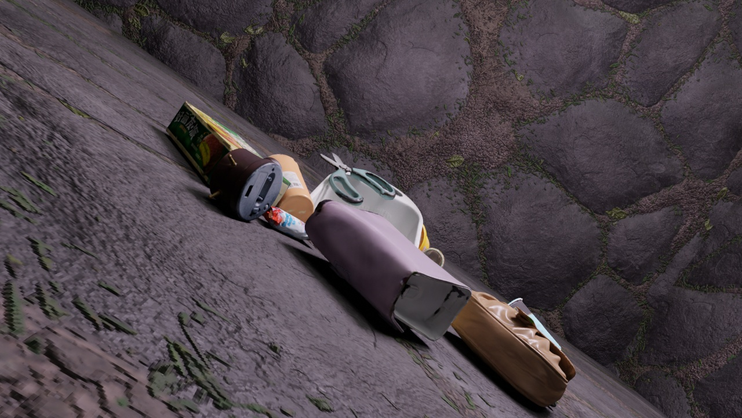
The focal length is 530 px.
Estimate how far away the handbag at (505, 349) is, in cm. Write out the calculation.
Endpoints: (467, 302), (566, 389)
Actual size: about 20.2 cm
Size in the image = sqrt((566 - 467)^2 + (389 - 302)^2) = 132 px
Distance from the camera = focal length * actual size / size in the image = 530 * 20.2 / 132 = 81.1 cm
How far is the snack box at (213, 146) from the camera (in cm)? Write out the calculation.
Endpoints: (169, 123), (280, 198)
Actual size: about 20.9 cm
Size in the image = sqrt((280 - 169)^2 + (198 - 123)^2) = 134 px
Distance from the camera = focal length * actual size / size in the image = 530 * 20.9 / 134 = 82.7 cm
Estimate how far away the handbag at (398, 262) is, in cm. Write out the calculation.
Endpoints: (314, 209), (451, 323)
Actual size: about 23.3 cm
Size in the image = sqrt((451 - 314)^2 + (323 - 209)^2) = 178 px
Distance from the camera = focal length * actual size / size in the image = 530 * 23.3 / 178 = 69.4 cm
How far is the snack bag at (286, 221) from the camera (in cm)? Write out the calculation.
Endpoints: (264, 214), (308, 239)
Actual size: about 7.3 cm
Size in the image = sqrt((308 - 264)^2 + (239 - 214)^2) = 51 px
Distance from the camera = focal length * actual size / size in the image = 530 * 7.3 / 51 = 75.9 cm
